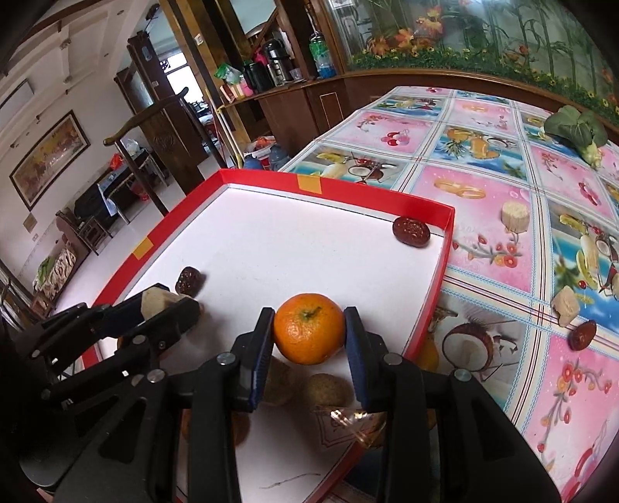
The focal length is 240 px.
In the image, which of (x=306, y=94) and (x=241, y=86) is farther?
(x=241, y=86)

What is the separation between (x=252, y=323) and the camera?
149mm

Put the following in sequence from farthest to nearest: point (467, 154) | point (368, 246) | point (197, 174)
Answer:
point (197, 174), point (467, 154), point (368, 246)

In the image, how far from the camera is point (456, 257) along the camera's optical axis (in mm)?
145

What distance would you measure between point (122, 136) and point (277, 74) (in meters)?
1.158

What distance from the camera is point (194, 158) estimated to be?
3127 millimetres

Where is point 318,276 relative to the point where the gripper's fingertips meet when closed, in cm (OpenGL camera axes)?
(0.7, 2.2, -3.3)

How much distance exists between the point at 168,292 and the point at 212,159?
3.510 metres

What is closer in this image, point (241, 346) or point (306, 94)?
point (241, 346)

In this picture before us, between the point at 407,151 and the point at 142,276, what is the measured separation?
344 mm

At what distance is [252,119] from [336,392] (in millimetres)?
2155

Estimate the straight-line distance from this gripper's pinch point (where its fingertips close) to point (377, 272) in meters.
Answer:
0.056

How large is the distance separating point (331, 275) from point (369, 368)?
0.090 m

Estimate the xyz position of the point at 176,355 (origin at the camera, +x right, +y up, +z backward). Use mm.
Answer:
(-95, -73, -144)

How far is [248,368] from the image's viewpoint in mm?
75

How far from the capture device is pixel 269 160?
155.5 cm

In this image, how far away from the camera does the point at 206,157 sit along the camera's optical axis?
10.589 ft

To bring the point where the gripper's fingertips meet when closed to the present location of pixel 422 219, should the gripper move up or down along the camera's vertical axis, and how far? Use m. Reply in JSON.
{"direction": "up", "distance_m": 0.062}

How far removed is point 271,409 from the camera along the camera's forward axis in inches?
4.33

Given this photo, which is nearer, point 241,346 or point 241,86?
point 241,346

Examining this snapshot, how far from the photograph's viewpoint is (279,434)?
0.100 meters

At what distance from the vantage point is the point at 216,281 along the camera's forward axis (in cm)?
18.2

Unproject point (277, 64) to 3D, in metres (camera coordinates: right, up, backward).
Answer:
(-0.205, 1.344, -1.277)

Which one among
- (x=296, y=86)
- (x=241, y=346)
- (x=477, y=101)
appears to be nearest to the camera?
(x=241, y=346)

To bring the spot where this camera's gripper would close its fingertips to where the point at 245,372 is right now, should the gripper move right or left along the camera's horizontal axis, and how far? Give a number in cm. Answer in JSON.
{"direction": "left", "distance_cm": 2.2}

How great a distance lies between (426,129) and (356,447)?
371 millimetres

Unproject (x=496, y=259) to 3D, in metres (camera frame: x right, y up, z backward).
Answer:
(0.137, -0.003, -0.132)
